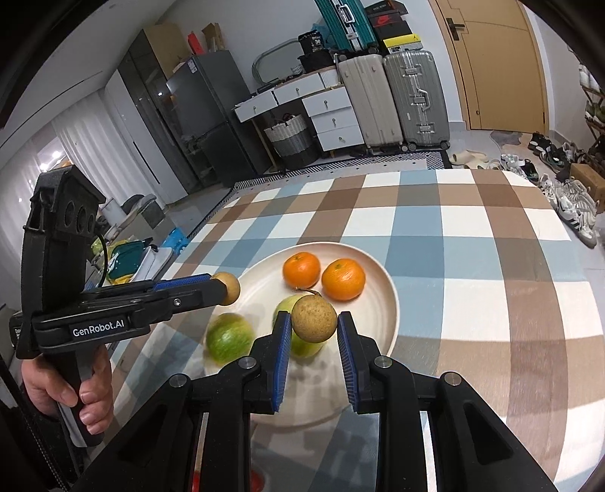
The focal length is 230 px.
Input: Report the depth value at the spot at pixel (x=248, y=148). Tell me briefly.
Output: The camera is 194.2 centimeters from the spot at pixel (x=248, y=148).
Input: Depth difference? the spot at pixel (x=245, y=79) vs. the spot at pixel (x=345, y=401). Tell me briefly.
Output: 161.1 centimeters farther.
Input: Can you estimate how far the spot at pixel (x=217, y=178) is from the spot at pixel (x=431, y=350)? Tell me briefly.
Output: ~278.6 centimeters
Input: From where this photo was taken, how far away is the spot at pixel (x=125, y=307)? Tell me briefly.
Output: The camera is 8.8 centimeters from the spot at pixel (x=125, y=307).
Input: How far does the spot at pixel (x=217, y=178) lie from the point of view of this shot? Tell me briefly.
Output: It's 243.8 centimeters away.
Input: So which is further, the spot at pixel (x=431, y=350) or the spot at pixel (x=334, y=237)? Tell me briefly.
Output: Looks like the spot at pixel (x=334, y=237).
